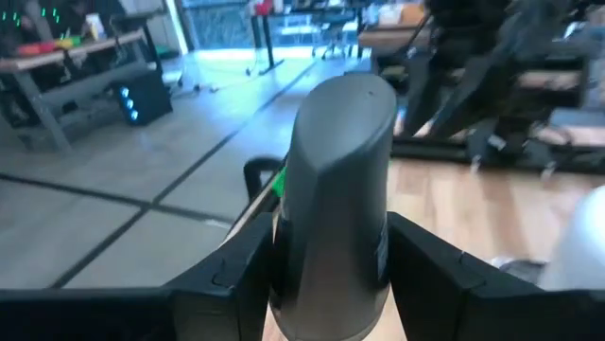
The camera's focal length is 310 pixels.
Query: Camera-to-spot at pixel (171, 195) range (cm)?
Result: ~214 cm
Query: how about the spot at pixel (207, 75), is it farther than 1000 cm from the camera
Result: no
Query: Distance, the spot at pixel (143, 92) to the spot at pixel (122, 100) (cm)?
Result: ~22 cm
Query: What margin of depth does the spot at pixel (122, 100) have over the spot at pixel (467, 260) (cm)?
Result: ~310 cm
